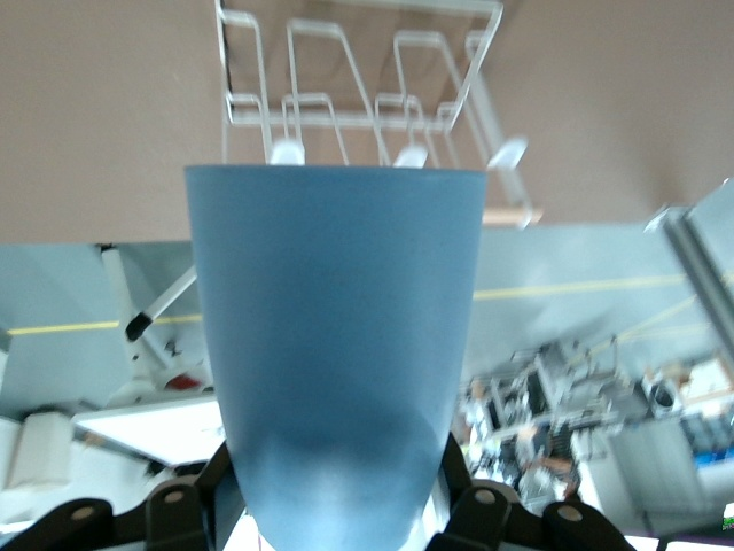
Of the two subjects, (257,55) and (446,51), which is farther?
(446,51)

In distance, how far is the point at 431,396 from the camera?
0.108 meters

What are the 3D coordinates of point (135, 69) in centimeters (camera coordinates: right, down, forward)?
(-19.3, -17.4, 36.3)

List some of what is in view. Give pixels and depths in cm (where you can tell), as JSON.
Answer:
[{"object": "light-blue cup", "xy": [334, 346], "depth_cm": 9.4}, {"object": "white wire rack", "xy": [357, 103]}]

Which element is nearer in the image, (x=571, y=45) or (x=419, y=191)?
(x=419, y=191)

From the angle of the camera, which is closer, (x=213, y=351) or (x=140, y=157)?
(x=213, y=351)

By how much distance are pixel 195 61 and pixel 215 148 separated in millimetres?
102

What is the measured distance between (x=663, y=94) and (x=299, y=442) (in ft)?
1.922

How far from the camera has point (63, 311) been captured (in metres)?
2.452

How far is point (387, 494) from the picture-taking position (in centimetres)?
11.2

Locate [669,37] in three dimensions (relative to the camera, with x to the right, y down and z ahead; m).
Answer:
(0.292, -0.237, 0.431)

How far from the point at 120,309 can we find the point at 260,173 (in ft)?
6.188

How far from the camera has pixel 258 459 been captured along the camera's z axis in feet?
0.363

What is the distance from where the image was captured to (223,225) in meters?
0.090

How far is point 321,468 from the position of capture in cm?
10.6

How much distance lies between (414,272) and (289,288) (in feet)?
0.085

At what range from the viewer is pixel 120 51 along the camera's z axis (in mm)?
347

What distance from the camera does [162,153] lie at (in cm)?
45.0
